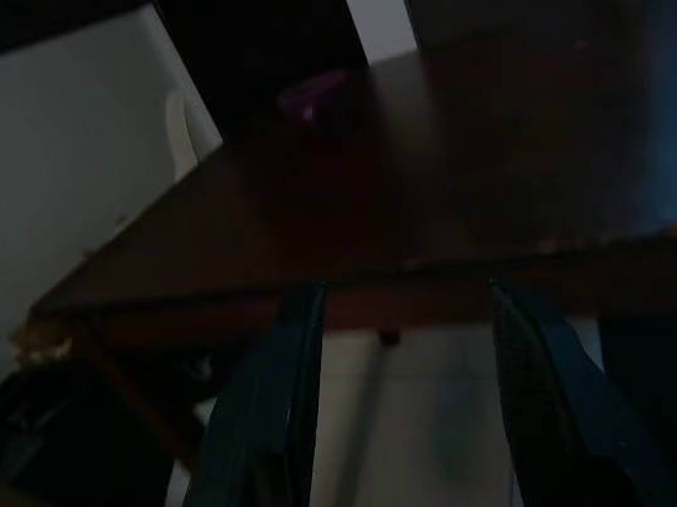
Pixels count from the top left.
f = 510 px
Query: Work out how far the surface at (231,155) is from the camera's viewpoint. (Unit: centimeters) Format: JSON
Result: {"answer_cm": 84.2}
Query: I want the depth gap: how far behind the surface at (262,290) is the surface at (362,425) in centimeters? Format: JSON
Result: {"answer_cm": 65.2}
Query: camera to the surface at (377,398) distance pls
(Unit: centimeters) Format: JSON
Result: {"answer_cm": 112.3}
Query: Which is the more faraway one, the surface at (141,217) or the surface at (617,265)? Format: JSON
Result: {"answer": "surface at (141,217)"}
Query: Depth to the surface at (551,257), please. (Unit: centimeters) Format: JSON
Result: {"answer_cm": 31.2}
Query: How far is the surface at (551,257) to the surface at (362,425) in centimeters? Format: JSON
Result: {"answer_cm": 85.0}
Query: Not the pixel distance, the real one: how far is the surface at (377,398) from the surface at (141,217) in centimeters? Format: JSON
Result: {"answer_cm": 64.8}
